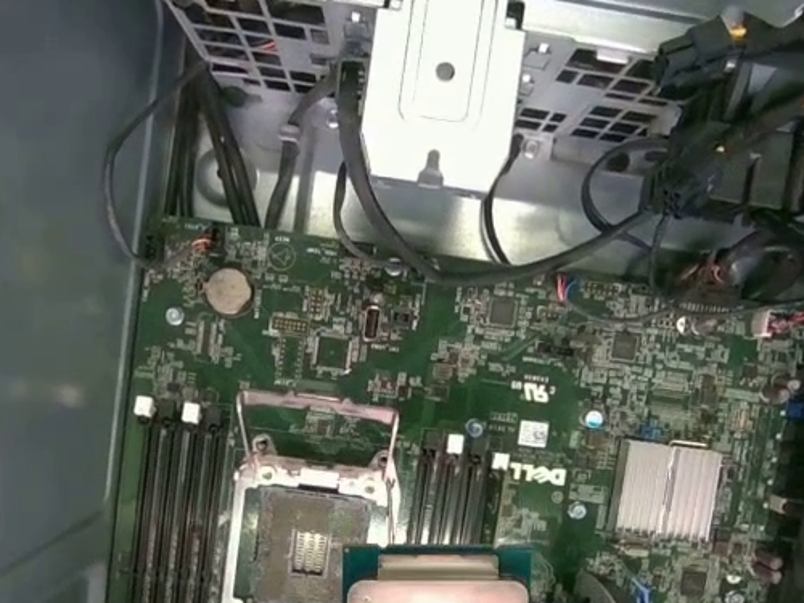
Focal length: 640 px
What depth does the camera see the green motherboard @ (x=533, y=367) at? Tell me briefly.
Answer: The depth is 296 millimetres.
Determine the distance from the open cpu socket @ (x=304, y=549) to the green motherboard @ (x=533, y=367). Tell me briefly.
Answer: Approximately 136 millimetres.
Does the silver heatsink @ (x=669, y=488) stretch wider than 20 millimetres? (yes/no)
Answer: Yes
